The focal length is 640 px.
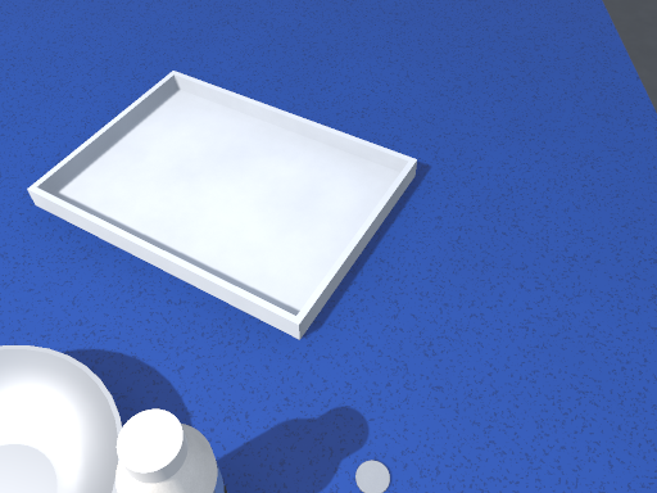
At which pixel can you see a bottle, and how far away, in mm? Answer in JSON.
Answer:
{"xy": [171, 482], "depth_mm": 294}

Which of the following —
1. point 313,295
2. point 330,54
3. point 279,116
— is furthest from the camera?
point 330,54

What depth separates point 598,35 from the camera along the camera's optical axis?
2.300ft

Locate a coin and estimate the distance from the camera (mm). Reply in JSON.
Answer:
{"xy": [372, 478], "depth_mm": 390}

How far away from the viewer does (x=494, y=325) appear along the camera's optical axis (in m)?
0.462

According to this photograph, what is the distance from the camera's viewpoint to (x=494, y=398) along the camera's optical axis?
426 millimetres

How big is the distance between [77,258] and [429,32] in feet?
1.465

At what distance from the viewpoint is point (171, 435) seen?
0.290m

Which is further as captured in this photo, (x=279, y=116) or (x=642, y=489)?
(x=279, y=116)

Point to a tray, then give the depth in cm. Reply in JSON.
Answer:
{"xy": [230, 197], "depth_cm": 54.2}

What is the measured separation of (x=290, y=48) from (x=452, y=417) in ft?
1.452

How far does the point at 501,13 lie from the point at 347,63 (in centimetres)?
20.2

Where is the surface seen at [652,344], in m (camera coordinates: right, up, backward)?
(0.226, -0.068, -0.452)

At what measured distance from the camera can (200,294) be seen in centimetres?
48.1

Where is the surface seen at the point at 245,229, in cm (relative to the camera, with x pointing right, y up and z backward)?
(-6.8, 1.4, -51.8)

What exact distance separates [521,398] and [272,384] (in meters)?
0.165

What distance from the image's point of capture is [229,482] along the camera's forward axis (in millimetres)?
391

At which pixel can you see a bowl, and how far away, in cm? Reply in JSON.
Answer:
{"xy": [7, 449], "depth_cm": 39.9}

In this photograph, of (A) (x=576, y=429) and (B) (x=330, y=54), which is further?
(B) (x=330, y=54)

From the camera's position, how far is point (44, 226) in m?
0.525

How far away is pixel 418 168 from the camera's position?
22.34 inches
